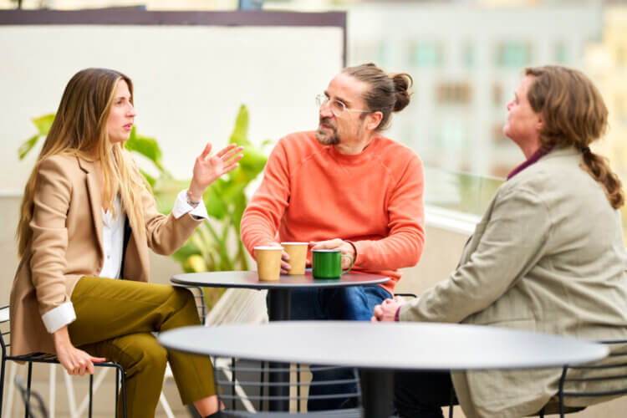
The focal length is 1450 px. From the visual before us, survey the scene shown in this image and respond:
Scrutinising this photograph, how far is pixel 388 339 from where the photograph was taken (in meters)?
2.51

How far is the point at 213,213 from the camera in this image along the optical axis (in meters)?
6.93

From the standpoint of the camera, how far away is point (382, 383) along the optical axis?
2.69 metres

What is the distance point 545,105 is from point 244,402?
9.75 ft

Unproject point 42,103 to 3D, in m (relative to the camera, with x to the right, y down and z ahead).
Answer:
(-1.40, -0.55, 7.53)

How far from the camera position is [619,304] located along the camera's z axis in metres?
3.52

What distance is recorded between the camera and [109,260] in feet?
14.7

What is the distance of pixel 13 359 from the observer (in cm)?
406

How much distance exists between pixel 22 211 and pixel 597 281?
5.68ft

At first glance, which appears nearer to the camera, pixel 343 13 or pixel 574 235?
pixel 574 235

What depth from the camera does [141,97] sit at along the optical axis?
757cm

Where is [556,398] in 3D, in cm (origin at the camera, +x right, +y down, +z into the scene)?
(58, 45, 349)

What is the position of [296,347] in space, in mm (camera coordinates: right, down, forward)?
(-27, 221, 2327)

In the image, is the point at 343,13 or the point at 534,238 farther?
the point at 343,13

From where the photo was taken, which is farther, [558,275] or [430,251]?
[430,251]

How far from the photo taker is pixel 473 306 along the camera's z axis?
350 cm

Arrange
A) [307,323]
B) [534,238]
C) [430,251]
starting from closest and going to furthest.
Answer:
[307,323] → [534,238] → [430,251]

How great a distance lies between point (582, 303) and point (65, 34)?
4.66 metres

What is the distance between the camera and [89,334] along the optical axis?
164 inches

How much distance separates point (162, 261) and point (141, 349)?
130 inches

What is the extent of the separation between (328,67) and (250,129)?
0.52 m

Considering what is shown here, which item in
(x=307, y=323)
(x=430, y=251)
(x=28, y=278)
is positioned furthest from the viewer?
(x=430, y=251)

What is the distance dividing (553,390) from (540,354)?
3.67 feet
